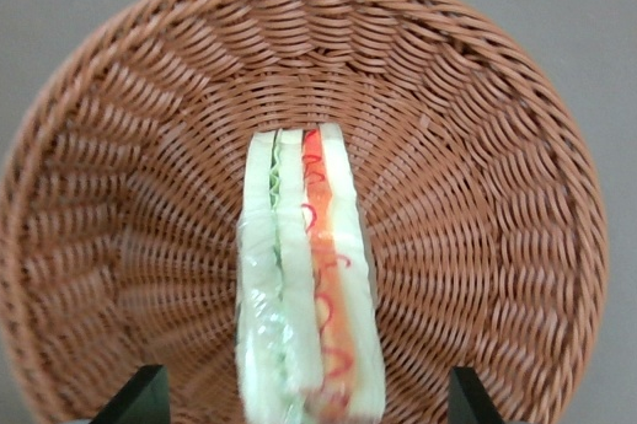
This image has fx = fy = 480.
Lining my fingers up with the sandwich at pixel [308, 302] takes a sideways move of 0.2 cm left.
Measured from the camera, the sandwich at pixel [308, 302] is 17.4 cm away.
To bring the jaws onto the sandwich at pixel [308, 302] vertically in the wrist view, the gripper should travel 2.1 cm up.
